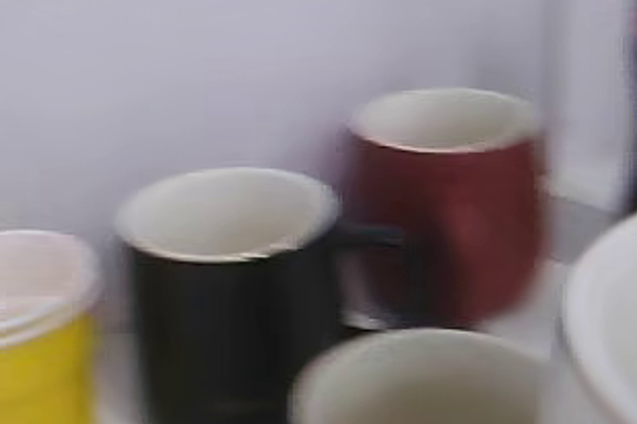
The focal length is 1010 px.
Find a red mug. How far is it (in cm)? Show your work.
Position in the image: (448, 159)
Endpoints: (351, 207), (543, 207)
Size in the image = 543 - 351 = 192 px
Actual size: about 8.2 cm
Depth = focal length * actual size / size in the image = 1010 * 8.2 / 192 = 43.1 cm
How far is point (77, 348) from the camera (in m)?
0.357
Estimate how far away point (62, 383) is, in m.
0.358
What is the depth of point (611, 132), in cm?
59.4
